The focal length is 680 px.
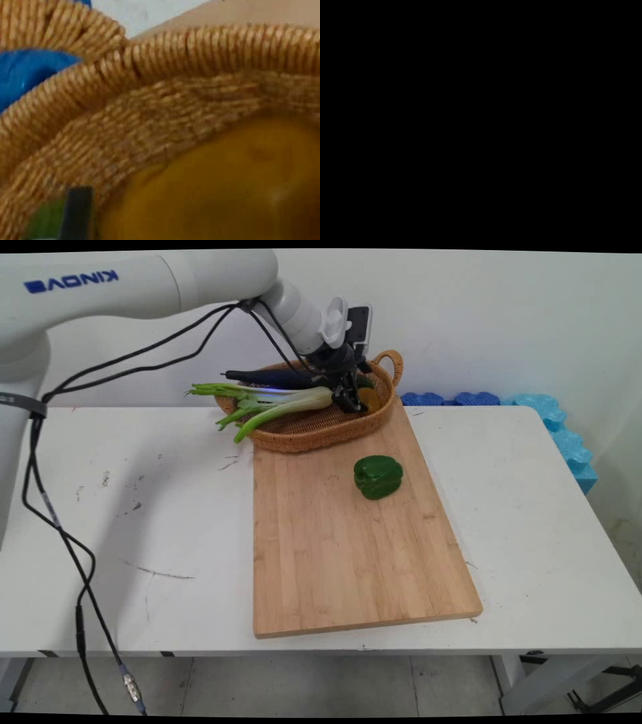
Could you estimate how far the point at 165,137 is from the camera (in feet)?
0.908

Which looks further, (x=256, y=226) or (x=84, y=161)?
(x=84, y=161)

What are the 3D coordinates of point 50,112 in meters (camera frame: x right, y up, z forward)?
(-0.040, 0.003, 0.243)

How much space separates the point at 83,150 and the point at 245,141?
0.071 metres

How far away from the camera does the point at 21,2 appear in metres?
0.209

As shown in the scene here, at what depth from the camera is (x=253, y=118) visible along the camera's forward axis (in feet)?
0.791

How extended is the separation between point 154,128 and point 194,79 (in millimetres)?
38

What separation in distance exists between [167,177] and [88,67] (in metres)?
0.048

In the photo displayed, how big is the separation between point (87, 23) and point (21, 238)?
0.100m

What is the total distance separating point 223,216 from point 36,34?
8.6 centimetres

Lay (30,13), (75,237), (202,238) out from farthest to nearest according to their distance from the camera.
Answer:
(202,238), (30,13), (75,237)

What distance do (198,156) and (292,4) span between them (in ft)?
0.296

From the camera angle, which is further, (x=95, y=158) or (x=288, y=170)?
(x=95, y=158)

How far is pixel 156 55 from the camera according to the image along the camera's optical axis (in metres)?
0.225

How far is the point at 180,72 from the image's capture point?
23.4 cm

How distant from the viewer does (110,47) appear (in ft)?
0.739

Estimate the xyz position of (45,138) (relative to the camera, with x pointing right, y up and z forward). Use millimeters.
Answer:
(-43, -7, 254)

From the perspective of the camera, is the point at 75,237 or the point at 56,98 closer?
the point at 75,237

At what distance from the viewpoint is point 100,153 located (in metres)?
0.275

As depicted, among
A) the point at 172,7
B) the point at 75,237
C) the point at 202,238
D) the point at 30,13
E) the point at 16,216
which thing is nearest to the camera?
the point at 75,237

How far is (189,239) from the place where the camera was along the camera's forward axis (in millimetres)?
232

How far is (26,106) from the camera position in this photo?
239 millimetres

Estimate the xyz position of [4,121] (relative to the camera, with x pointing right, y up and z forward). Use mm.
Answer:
(-55, -1, 241)
